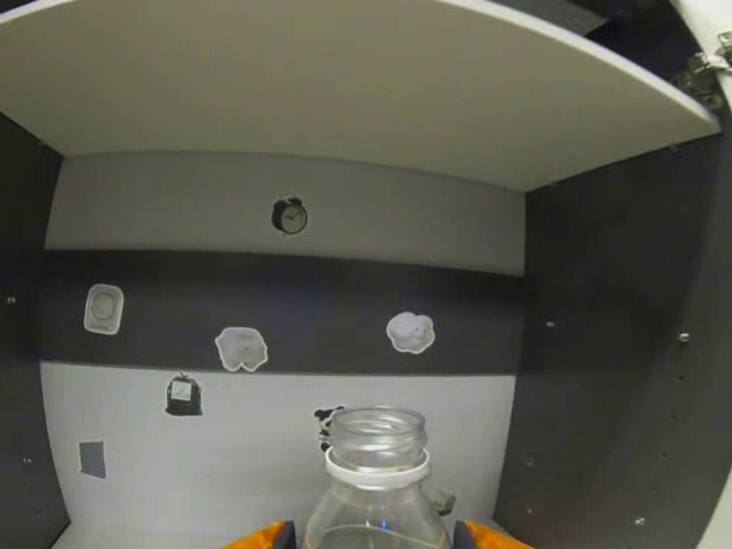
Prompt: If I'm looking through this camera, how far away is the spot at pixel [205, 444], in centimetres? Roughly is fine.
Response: 32 cm

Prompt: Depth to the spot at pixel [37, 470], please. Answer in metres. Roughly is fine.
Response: 0.24 m

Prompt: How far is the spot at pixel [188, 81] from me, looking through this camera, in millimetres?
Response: 222 mm

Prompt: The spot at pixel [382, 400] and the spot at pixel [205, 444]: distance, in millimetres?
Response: 169 mm

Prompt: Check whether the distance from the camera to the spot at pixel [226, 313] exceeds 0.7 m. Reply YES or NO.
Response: NO

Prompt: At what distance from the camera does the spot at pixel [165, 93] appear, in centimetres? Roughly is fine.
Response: 23 cm

